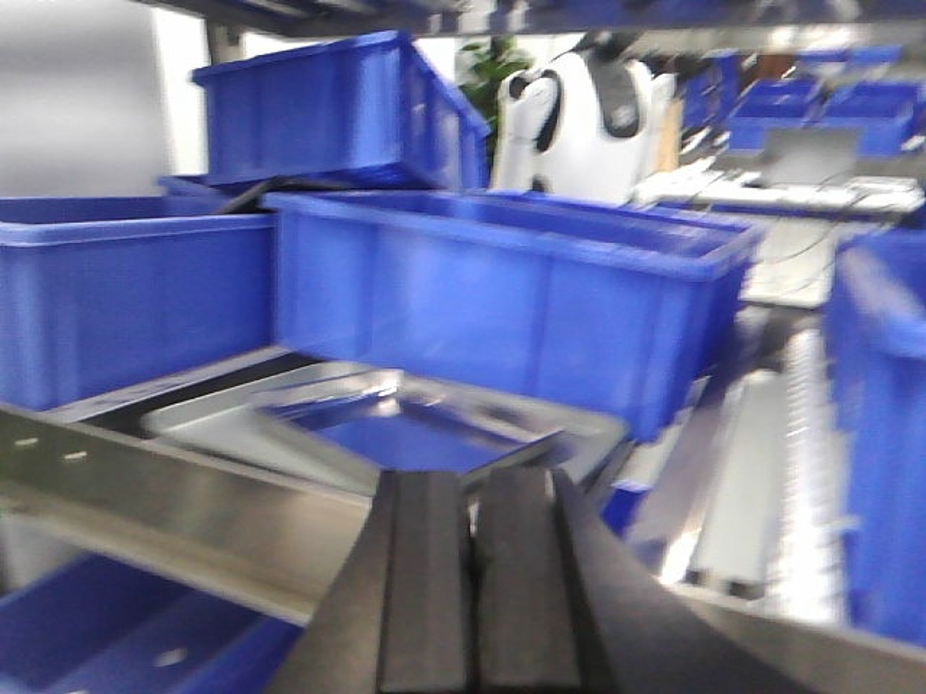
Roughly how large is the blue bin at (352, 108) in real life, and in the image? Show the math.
Actual size ≈ 42.1 cm
Edges: (207, 106), (476, 111)
Size in pixels = sqrt((476 - 207)^2 + (111 - 106)^2) = 269 px
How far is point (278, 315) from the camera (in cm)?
81.8
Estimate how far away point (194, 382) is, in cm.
70.8
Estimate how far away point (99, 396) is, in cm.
65.3
